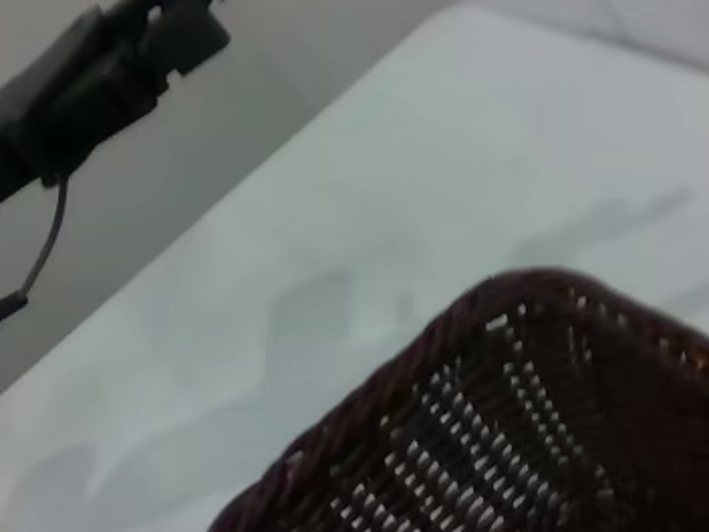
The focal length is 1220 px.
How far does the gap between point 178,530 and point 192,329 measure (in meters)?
0.16

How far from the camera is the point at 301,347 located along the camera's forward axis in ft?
2.21

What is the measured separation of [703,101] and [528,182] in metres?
0.10

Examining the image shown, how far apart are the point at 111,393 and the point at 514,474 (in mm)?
340

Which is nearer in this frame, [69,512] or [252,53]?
[69,512]

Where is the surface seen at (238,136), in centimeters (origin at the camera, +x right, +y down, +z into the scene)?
(-10.0, -11.2, 105.4)

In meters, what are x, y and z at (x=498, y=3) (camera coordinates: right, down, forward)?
(0.089, -0.163, 0.764)

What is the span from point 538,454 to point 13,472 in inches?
15.45

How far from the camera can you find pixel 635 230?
585 millimetres

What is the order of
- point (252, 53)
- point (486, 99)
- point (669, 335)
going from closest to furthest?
point (669, 335), point (486, 99), point (252, 53)

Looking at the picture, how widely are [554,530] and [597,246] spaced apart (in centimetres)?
15.7

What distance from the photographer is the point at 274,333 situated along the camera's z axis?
697mm

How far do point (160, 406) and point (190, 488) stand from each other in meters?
0.08

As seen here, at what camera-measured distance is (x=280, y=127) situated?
1.07m

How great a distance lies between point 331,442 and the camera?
17.41 inches

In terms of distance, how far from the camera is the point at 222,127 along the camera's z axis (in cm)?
104.1

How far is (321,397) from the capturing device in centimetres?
63.3

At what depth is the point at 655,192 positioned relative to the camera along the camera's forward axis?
0.60 metres

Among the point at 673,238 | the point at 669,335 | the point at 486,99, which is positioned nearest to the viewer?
the point at 669,335

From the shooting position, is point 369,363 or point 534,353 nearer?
point 534,353

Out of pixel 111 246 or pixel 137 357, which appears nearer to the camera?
pixel 137 357

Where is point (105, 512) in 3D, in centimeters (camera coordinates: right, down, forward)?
(-13.8, 13.7, 67.1)

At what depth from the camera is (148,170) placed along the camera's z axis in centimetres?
103.0
